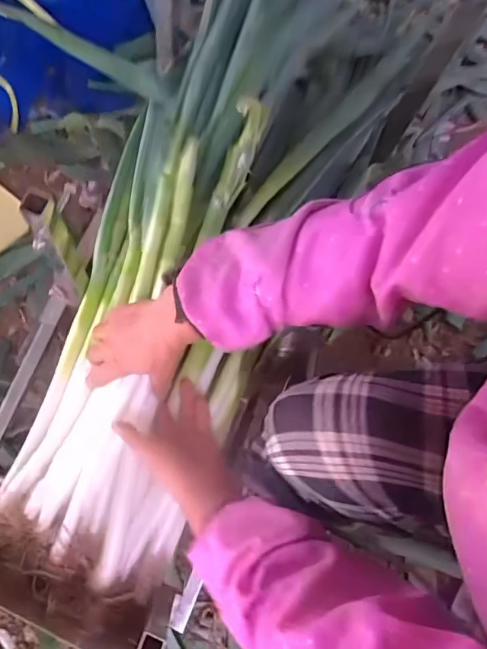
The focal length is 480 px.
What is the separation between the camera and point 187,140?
0.55 m

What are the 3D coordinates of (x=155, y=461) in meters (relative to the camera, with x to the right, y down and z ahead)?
(-0.097, 0.144, 0.472)

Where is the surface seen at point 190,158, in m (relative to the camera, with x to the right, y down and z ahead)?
(-0.070, -0.178, 0.548)

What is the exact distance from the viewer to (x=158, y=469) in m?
0.47

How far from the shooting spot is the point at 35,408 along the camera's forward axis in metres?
0.76

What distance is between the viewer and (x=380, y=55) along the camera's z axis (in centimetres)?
67.8

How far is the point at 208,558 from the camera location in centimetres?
40.8

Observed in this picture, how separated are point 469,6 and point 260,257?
13.26 inches

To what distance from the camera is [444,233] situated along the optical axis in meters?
0.33

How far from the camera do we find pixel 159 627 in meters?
0.68

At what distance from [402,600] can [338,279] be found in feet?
0.75

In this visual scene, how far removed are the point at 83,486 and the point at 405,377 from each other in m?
0.35

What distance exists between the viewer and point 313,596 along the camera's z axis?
0.36m

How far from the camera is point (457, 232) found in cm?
32.1

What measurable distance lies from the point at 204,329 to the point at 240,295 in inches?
1.65

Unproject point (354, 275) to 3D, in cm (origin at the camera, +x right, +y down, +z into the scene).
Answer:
(7.1, -3.1, 38.1)

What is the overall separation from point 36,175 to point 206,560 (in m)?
0.83

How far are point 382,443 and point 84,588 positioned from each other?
1.154ft
